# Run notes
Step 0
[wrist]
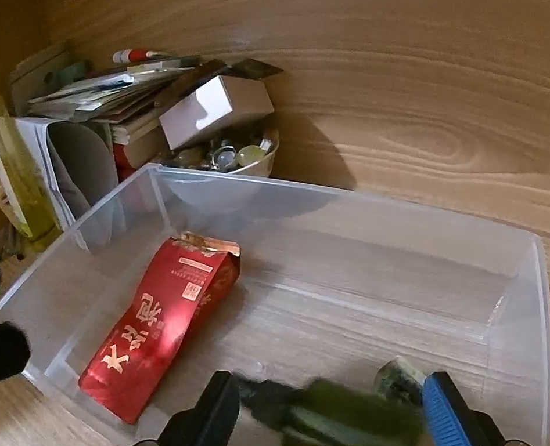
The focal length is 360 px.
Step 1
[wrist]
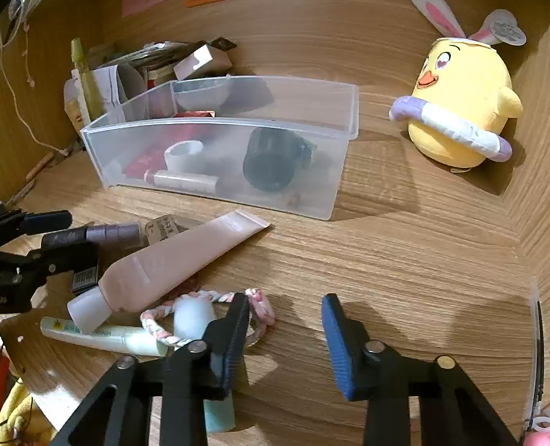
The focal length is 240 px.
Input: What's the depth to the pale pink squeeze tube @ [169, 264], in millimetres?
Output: 135mm.
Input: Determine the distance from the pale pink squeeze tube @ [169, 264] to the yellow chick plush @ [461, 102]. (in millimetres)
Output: 292mm.
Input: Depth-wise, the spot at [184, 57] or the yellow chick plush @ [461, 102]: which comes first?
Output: The yellow chick plush @ [461, 102].
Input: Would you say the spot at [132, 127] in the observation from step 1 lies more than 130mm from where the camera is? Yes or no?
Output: Yes.
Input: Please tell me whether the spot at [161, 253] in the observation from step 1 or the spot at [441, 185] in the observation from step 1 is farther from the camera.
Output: The spot at [441, 185] in the observation from step 1.
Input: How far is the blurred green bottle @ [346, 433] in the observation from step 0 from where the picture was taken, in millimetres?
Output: 121mm.
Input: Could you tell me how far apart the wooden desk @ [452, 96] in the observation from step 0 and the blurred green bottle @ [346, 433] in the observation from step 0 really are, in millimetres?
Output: 248mm.
